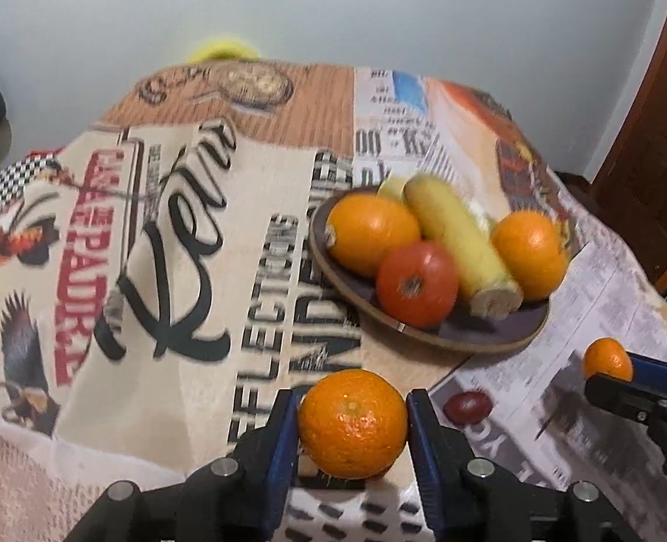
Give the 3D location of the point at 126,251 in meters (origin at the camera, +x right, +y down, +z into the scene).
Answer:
(-0.155, -0.018, 0.236)

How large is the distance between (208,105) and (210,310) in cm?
27.7

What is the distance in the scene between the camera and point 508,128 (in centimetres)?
49.5

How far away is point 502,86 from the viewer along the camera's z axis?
134.4 cm

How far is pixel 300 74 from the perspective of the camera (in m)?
0.495

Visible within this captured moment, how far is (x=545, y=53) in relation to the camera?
1218 mm

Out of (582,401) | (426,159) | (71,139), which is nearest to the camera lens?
(582,401)

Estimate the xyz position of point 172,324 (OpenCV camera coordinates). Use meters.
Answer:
(-0.100, 0.031, 0.202)

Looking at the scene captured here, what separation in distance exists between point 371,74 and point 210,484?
61.7 cm

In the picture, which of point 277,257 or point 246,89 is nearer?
point 277,257

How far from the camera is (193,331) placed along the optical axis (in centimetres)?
20.2

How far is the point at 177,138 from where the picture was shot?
1.109 ft

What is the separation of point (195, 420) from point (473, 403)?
0.504 feet

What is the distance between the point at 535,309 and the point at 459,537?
0.718 feet

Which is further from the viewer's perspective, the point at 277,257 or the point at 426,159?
the point at 426,159

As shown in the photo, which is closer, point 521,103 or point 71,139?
point 71,139

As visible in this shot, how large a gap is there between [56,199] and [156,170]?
103mm

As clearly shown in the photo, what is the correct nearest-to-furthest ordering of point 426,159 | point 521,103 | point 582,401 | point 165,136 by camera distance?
point 582,401 → point 165,136 → point 426,159 → point 521,103

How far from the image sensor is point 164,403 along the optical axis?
0.168 m

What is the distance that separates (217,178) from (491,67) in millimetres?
1476

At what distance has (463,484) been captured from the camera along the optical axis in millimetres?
68

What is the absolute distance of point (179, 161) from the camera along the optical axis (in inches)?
11.31

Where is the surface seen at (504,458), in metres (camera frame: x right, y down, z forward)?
(0.095, 0.103, 0.163)
